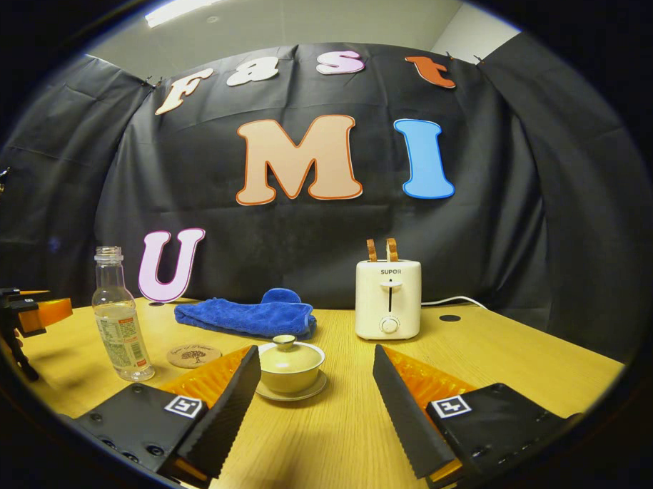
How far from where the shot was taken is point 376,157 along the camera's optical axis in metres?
0.679

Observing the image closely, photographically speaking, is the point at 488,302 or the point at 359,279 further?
the point at 488,302

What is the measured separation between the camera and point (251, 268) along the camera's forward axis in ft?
2.343

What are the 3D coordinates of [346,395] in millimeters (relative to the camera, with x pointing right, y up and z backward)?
(26, -214, -230)

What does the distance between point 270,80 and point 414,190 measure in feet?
2.540

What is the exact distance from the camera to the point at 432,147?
65.6 cm

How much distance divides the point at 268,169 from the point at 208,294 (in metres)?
0.537

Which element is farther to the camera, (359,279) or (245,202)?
(245,202)

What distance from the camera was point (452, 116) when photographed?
653 mm

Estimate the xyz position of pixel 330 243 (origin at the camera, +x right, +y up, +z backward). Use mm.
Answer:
(11, 4, -712)

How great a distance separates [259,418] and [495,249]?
2.518 ft

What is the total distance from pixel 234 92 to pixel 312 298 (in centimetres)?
98.9

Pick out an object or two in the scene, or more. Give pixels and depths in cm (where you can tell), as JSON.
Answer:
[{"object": "bottle", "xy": [119, 319]}, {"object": "white toaster", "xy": [388, 297], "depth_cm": 41.8}, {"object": "round coaster", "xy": [193, 356], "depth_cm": 30.2}, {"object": "yellow lidded teacup", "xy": [290, 365], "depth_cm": 21.5}, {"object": "folded blue towel", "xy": [249, 316], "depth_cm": 49.5}, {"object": "wooden table", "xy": [507, 360]}]

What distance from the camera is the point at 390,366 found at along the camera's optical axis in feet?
0.369

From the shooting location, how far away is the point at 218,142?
2.318ft

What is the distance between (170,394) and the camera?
61 millimetres

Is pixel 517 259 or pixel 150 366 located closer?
pixel 150 366

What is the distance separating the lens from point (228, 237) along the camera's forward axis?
705 millimetres
